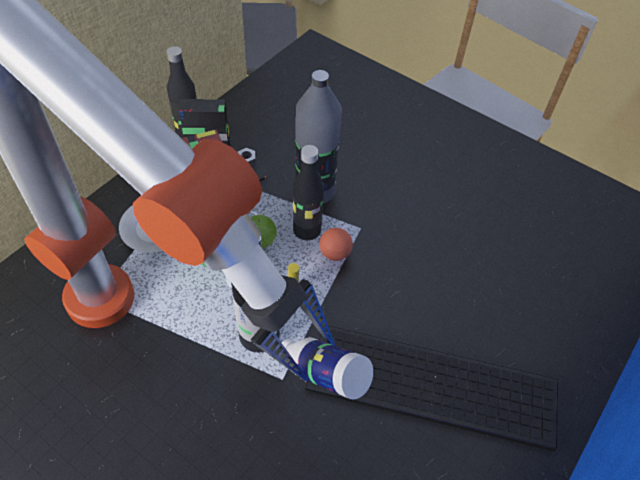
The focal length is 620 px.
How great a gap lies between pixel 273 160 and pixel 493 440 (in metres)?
0.754

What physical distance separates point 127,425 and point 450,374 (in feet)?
1.847

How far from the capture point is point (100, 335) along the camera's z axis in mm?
1145

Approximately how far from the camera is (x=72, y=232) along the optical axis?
972 mm

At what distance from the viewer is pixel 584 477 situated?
36.48 inches

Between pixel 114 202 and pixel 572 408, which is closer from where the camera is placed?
pixel 572 408

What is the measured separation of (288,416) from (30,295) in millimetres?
548

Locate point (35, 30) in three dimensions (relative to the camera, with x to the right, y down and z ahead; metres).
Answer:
(-0.283, -0.208, 0.624)

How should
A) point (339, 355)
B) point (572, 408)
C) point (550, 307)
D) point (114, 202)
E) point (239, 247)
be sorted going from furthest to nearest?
point (114, 202), point (550, 307), point (572, 408), point (339, 355), point (239, 247)

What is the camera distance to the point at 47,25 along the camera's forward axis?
632 mm

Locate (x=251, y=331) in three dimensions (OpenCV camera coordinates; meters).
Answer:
(-0.118, 0.157, 1.072)

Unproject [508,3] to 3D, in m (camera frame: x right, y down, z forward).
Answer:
(0.606, -0.760, 2.002)

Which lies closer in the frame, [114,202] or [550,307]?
[550,307]

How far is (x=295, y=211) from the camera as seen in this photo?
123.4 centimetres

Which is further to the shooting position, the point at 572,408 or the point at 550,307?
the point at 550,307

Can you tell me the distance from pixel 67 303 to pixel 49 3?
25.83 inches

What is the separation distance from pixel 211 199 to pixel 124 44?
1.092m

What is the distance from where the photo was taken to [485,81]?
7.400 ft

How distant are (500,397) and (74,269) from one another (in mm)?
747

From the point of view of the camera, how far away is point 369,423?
106.4 centimetres

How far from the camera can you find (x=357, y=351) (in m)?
1.126

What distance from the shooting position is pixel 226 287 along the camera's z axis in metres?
1.216

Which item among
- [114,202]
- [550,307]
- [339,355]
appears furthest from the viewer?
[114,202]
